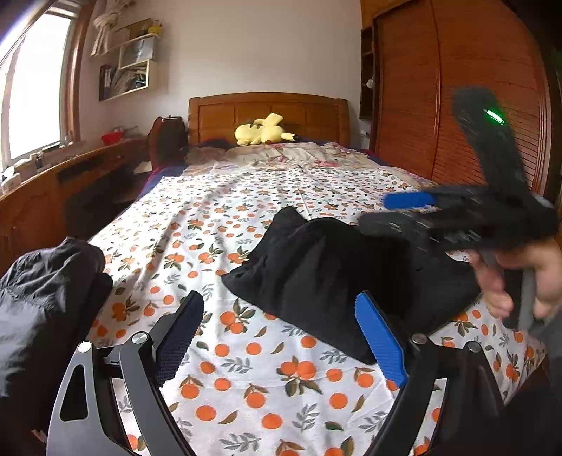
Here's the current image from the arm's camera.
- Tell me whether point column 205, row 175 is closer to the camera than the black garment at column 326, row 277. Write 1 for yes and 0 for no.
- 0
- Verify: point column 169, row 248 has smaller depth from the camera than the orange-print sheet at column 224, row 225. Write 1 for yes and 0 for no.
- 1
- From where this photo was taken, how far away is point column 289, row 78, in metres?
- It's 1.643 metres away.
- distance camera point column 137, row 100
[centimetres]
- Point column 137, row 100 sits about 148.0 centimetres away.
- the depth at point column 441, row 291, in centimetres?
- The depth is 28.3 centimetres.
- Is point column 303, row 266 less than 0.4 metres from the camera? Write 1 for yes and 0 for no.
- 1
